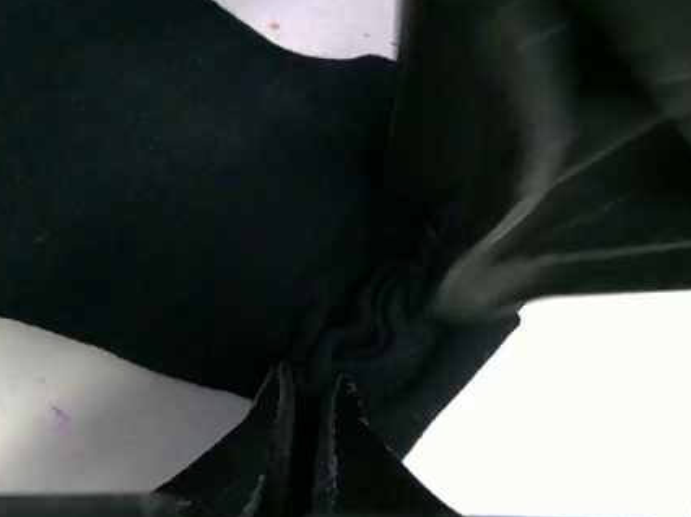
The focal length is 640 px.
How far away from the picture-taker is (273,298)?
0.150 meters

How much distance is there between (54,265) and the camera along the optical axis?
126 mm

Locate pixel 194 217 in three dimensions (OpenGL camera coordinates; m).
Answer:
(-0.033, 0.009, -0.142)

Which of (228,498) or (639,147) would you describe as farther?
(639,147)

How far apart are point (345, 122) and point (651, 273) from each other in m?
0.082

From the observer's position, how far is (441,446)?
0.597 ft

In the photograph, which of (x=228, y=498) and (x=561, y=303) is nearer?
(x=228, y=498)

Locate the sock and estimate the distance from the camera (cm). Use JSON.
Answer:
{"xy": [69, 161], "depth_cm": 12.9}

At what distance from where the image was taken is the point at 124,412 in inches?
5.20

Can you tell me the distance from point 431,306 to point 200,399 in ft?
0.186

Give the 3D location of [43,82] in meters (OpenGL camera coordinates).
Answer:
(-0.060, 0.035, -0.129)

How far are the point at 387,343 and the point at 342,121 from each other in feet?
0.189

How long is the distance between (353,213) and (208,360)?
0.170ft

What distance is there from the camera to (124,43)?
0.139 meters

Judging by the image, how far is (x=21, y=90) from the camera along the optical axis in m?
0.126

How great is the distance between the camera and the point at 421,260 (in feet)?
0.530

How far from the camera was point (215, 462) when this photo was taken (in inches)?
3.45

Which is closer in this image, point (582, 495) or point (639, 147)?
point (639, 147)
